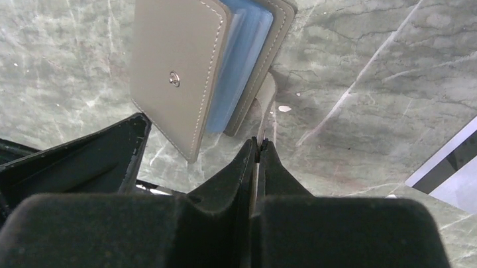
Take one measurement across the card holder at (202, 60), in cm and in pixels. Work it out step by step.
True span ≈ 8.2 cm
Edges: (134, 38), (270, 85)
Span in pixels = sqrt((270 - 134)^2 + (85 - 38)^2) = 144 px
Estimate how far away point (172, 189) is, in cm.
29.2
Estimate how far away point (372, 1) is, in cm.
13.7
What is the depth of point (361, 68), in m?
0.159
